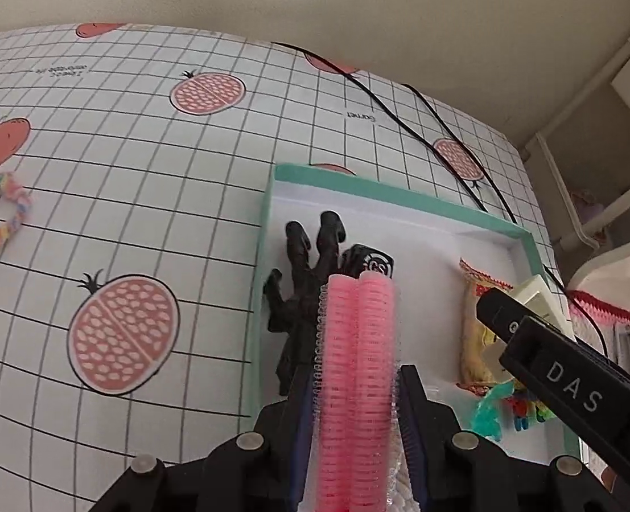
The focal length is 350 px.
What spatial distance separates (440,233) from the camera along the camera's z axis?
268mm

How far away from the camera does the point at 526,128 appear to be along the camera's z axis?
0.473 meters

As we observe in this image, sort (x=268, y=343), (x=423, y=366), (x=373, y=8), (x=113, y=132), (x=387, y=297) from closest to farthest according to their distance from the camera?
(x=387, y=297), (x=268, y=343), (x=423, y=366), (x=113, y=132), (x=373, y=8)

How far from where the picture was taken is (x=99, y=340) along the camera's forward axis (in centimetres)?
16.0

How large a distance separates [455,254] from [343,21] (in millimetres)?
342

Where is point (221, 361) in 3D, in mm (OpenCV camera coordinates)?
(-51, 55, 176)

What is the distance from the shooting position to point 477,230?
27.2 cm

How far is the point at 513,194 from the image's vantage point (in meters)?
0.347

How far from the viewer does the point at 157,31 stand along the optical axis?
30.8 cm

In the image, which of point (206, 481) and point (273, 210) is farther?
point (273, 210)

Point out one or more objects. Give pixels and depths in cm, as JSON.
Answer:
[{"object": "tray", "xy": [382, 191], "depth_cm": 23.9}]

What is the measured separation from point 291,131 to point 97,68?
21.4cm

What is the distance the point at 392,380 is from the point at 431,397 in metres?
0.113

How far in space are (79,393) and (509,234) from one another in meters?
0.336

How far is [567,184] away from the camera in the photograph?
49.9 centimetres

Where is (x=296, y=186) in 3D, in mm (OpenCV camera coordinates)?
(-12, -46, 229)

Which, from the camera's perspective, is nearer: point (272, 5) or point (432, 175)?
point (432, 175)

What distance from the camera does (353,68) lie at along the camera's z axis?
0.364m
